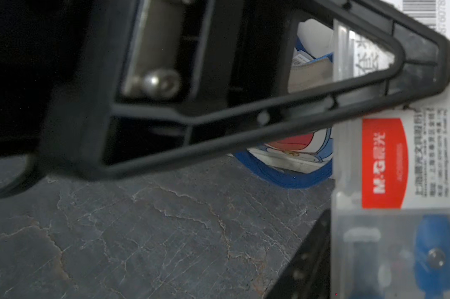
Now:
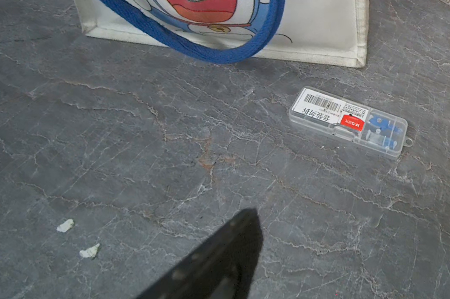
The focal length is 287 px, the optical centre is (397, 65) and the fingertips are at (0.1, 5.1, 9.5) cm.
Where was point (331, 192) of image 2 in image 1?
out of view
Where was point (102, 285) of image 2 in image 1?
out of view
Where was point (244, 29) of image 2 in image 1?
[310, 155]
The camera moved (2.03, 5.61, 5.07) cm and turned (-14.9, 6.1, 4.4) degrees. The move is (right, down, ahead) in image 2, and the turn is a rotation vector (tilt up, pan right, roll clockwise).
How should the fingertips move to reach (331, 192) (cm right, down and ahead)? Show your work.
Same point in image 1: out of view, so can't triangulate
Depth ≈ 27.4 cm
Right of the camera ≈ -6.3 cm
Down from the camera ≈ 11.4 cm
Offset = (right, down, depth) - fingertips = (-6.3, 11.4, 27.4) - (0.1, 5.1, 9.5) = (-6.4, 6.3, 17.9) cm
Would the fingertips close on that exact spot? no
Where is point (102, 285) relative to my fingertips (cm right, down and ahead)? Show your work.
Same point in image 1: out of view, so can't triangulate
Depth ≈ 20.3 cm
Right of the camera ≈ -21.0 cm
Down from the camera ≈ 14.6 cm
Offset = (right, down, depth) - fingertips = (-21.0, 14.6, 20.3) - (0.1, 5.1, 9.5) = (-21.1, 9.5, 10.8) cm
Would the fingertips close on that exact spot? no
